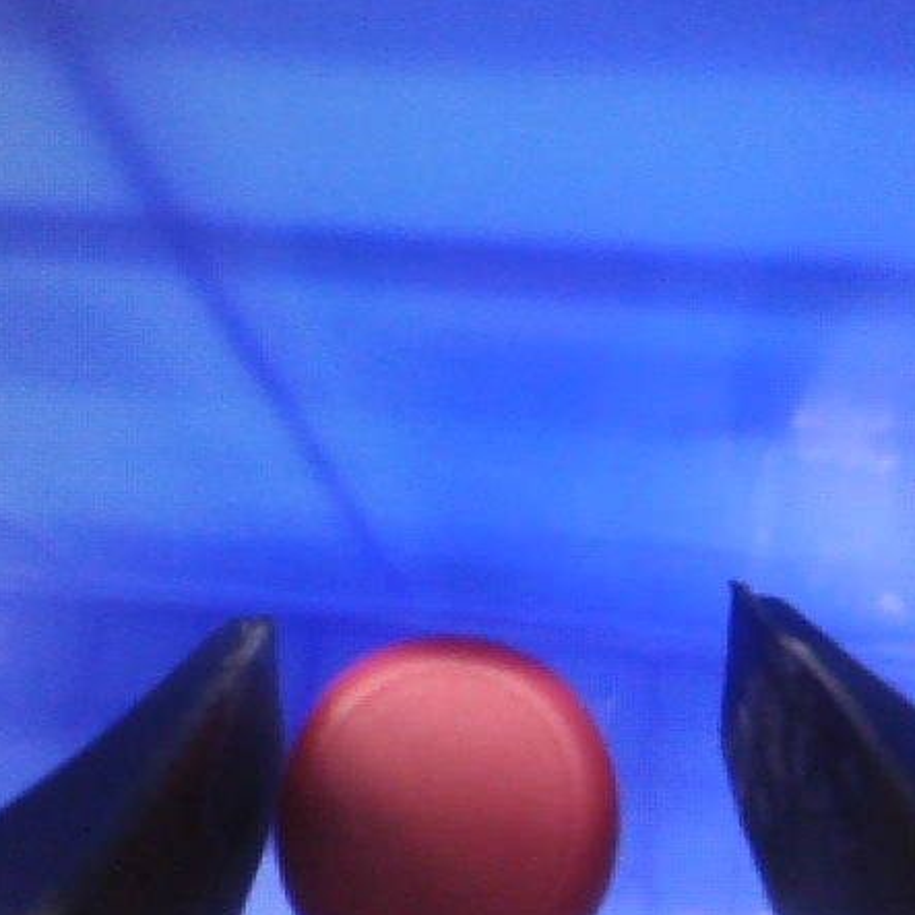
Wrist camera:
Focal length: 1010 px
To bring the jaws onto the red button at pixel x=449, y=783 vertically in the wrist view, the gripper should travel 10 millimetres down.
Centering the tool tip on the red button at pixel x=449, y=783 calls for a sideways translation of 6 millimetres to the left.
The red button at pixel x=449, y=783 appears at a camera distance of 116 millimetres.
